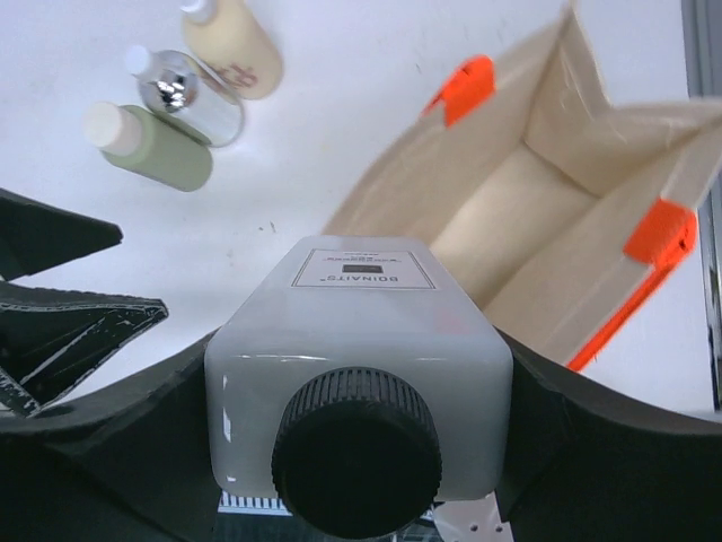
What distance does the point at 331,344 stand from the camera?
0.327 feet

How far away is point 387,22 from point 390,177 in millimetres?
341

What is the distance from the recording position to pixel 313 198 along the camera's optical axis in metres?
0.551

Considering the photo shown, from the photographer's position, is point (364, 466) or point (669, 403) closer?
point (364, 466)

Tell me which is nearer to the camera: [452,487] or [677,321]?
[452,487]

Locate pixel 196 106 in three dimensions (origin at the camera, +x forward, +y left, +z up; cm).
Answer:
(47.6, 18.1, 18.2)

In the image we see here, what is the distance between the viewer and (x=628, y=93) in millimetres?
487

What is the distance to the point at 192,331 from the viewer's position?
575 millimetres

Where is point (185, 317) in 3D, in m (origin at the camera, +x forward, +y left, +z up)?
(0.578, 0.234, -0.058)

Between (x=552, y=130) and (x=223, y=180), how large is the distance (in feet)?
1.299

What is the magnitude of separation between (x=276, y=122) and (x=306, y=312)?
503mm

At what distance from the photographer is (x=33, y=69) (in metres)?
0.637

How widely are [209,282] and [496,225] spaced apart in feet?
1.205

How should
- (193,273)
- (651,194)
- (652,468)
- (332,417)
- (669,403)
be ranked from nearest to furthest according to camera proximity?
(652,468), (332,417), (651,194), (669,403), (193,273)

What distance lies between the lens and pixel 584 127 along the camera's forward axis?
35.9 centimetres

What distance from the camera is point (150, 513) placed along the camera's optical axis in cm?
7.7

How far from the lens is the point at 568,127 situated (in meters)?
0.382

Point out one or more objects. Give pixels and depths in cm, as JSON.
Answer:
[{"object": "whitish square bottle", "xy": [361, 306], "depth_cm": 11.9}, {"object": "cream pump bottle", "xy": [231, 46], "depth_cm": 46.0}]
